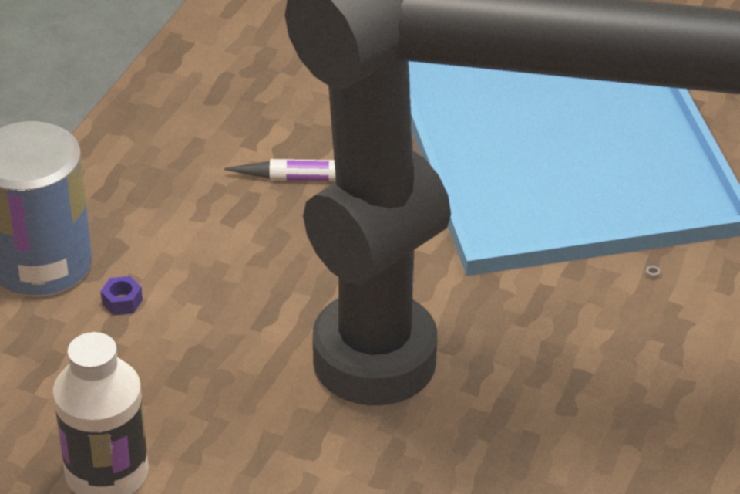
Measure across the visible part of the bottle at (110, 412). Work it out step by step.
Real size ≈ 5.4 cm
Edges: (57, 418), (142, 410)
Apparent size = sqrt((142 - 57)^2 + (418 - 410)^2) = 85 px
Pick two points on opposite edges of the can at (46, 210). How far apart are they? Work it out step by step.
Real size ≈ 12.5 cm
Edges: (46, 123), (46, 295)
Apparent size = 295 - 123 = 172 px
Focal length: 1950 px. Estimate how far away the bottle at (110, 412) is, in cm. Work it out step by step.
Distance = focal length * real size / apparent size = 1950 * 5.4 / 85 = 123.9 cm
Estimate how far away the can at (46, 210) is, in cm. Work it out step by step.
Distance = focal length * real size / apparent size = 1950 * 12.5 / 172 = 141.7 cm
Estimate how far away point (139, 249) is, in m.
1.46
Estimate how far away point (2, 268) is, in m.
1.41
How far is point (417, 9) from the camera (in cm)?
115.7
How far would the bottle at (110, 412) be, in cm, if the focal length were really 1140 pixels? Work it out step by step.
Distance = focal length * real size / apparent size = 1140 * 5.4 / 85 = 72.4 cm
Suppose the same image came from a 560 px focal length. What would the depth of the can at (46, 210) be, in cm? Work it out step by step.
Distance = focal length * real size / apparent size = 560 * 12.5 / 172 = 40.7 cm
